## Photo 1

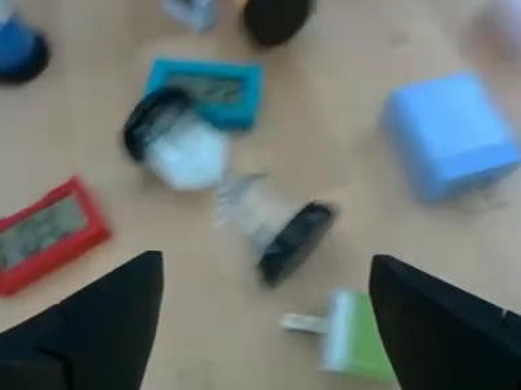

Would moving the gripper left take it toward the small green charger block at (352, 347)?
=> no
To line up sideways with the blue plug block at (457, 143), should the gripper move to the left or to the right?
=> right
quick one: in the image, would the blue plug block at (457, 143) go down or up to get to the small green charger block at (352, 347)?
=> down
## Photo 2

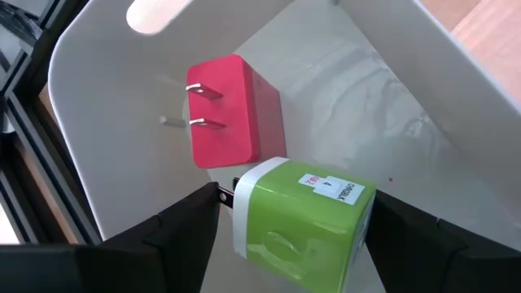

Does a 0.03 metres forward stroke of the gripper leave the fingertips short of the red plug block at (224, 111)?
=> no
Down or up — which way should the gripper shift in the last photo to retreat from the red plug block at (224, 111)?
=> down
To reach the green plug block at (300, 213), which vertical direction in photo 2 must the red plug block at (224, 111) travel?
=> down
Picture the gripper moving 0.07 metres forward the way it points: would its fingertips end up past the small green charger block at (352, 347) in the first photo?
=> yes
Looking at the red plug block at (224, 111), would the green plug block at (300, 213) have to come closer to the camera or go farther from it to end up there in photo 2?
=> farther
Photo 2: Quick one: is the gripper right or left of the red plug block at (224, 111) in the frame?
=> right
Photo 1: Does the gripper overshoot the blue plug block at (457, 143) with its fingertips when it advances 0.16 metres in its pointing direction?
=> yes
